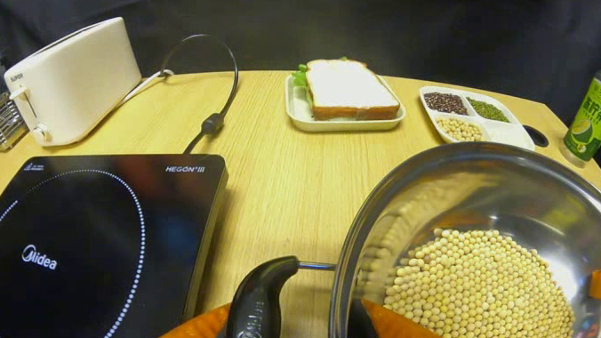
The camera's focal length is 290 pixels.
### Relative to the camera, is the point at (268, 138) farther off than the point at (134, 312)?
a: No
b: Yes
b

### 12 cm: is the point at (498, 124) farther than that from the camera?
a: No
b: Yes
b

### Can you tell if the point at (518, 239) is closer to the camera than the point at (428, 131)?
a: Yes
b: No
a

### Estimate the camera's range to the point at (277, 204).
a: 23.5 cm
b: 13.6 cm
a

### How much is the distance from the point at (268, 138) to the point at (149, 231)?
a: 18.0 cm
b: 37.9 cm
a

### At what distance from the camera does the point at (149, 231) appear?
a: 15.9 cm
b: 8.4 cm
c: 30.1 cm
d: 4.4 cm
a

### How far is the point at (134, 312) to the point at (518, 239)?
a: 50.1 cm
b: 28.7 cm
b

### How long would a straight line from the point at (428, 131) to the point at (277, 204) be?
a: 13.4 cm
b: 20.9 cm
b

